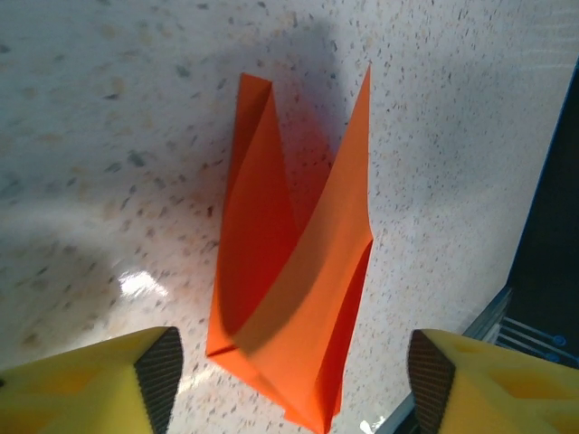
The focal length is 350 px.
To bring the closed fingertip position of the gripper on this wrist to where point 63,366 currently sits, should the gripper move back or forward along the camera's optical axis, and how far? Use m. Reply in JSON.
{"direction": "back", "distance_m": 0.024}

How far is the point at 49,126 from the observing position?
0.076 metres

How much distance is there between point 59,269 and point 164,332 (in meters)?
0.031

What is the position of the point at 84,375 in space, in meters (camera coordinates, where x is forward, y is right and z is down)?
(0.070, -0.041, 0.032)

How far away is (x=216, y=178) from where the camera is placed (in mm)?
112

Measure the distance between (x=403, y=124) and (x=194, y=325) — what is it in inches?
5.57

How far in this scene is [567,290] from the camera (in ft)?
1.890

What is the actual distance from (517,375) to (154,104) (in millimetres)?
103

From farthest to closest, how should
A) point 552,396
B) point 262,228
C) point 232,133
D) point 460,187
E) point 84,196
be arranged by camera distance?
point 460,187 > point 262,228 > point 232,133 > point 84,196 > point 552,396

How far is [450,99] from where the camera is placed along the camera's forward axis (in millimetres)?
216

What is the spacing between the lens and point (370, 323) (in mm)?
230

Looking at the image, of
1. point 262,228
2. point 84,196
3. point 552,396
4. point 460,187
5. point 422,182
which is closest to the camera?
point 552,396

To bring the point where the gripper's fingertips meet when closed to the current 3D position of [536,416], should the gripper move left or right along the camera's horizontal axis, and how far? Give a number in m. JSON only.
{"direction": "right", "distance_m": 0.038}

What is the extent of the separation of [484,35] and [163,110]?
22.6 centimetres

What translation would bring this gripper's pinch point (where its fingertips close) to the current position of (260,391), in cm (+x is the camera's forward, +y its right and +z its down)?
(6.9, -1.5, 4.6)

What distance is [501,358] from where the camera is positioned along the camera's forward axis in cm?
7.1

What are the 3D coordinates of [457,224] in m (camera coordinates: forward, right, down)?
(0.299, 0.143, 0.007)

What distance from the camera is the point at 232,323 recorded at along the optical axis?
13.3cm

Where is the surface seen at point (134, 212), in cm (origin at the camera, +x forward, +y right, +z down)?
(9.6, -4.2, -0.1)

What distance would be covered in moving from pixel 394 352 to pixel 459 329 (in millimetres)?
188

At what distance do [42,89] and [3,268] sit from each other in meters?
0.041

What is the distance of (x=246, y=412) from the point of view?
161mm

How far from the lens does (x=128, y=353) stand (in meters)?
0.074

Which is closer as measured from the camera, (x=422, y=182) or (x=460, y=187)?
(x=422, y=182)

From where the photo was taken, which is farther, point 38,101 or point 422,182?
point 422,182

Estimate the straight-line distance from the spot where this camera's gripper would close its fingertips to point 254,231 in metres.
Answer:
0.048

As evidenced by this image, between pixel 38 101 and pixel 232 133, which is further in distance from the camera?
pixel 232 133
